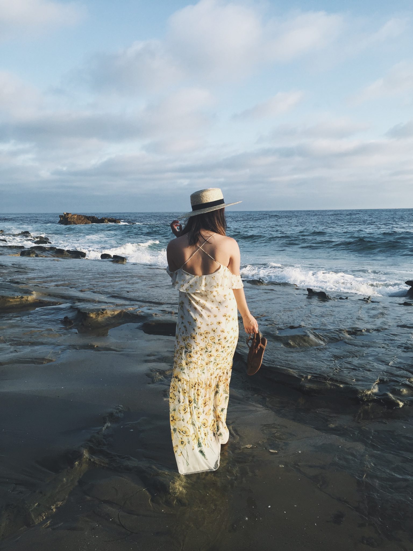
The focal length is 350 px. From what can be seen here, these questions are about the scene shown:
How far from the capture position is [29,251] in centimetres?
1772

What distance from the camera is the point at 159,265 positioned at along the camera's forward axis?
55.9 ft

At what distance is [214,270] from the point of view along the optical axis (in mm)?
2650

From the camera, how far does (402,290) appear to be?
408 inches

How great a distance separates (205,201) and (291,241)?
2483 cm

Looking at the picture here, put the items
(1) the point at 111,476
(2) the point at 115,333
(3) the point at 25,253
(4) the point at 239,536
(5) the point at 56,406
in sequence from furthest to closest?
(3) the point at 25,253
(2) the point at 115,333
(5) the point at 56,406
(1) the point at 111,476
(4) the point at 239,536

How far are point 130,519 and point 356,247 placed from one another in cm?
2247

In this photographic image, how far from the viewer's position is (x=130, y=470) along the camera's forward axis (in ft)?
8.84

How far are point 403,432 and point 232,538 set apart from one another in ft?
6.52

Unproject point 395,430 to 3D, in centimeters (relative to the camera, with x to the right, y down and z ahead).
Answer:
(176, 144, 330)

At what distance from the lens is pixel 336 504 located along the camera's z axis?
246 cm

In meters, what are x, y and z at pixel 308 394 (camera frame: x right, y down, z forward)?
(1.16, 1.36, 4.04)

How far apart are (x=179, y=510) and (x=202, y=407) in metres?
0.70

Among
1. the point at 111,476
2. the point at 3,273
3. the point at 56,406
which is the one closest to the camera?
the point at 111,476

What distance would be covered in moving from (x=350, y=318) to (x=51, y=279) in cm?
833

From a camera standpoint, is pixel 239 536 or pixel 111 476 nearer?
pixel 239 536

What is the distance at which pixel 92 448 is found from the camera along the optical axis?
2.89 metres

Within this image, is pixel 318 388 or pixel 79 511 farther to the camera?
pixel 318 388

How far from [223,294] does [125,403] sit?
5.87 feet

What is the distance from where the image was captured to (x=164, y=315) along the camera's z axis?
6.73m

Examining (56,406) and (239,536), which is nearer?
(239,536)

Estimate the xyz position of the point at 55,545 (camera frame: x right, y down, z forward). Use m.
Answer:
(-0.88, 1.57, 2.06)

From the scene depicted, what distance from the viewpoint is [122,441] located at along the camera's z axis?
120 inches
